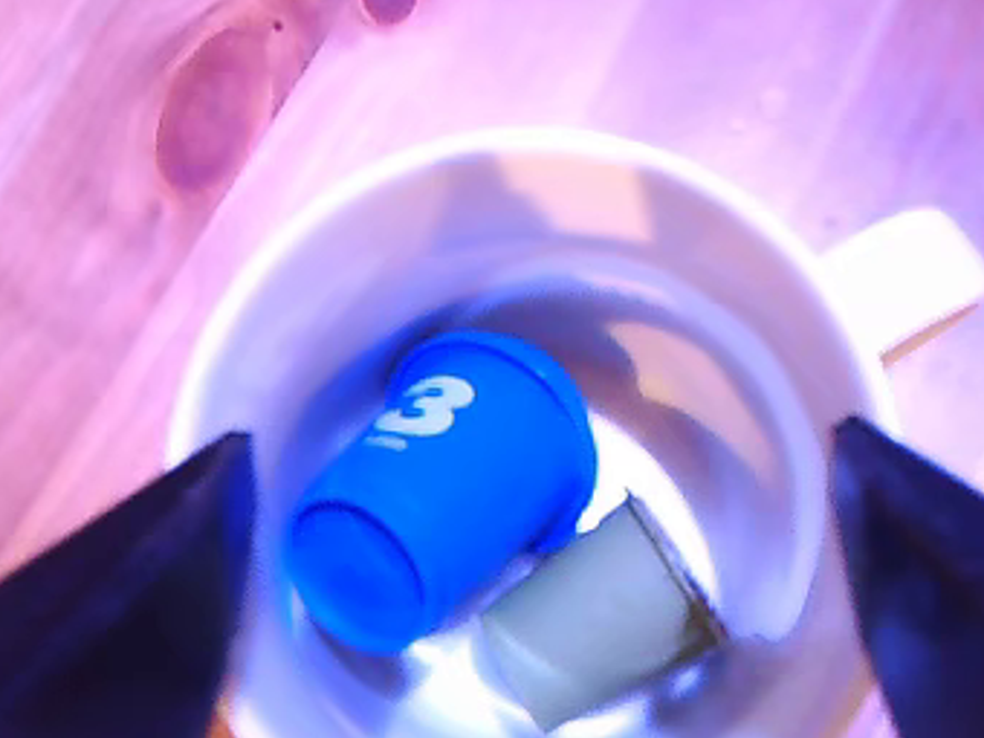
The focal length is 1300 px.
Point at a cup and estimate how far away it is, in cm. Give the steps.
Position in the image: (467, 476)
Opposite edges: (290, 578), (574, 389)
Size in pixels = √((574 − 290)² + (578 − 389)²) = 341 px
Real size ≈ 4.7 cm
Depth = focal length × real size ÷ size in pixels = 1300 × 4.7 ÷ 341 = 17.9 cm
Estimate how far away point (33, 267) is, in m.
0.240
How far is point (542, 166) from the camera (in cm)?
16.2
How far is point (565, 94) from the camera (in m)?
0.250
